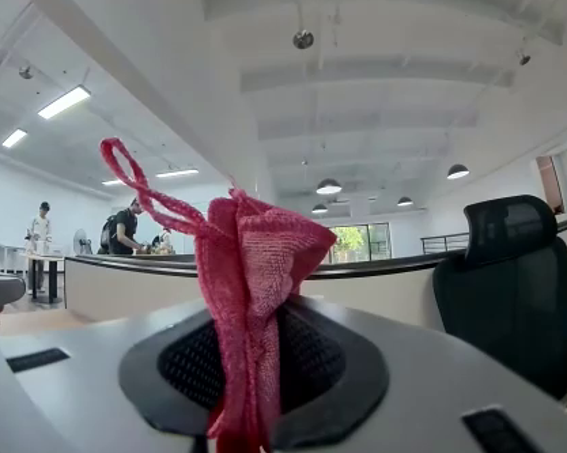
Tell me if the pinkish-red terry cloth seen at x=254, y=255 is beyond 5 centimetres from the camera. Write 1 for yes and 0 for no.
1
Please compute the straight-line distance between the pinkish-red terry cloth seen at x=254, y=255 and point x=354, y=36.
Approx. 328 centimetres.
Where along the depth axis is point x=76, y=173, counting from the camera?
Approx. 404 centimetres.
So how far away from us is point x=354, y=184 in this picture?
Approx. 610 centimetres.
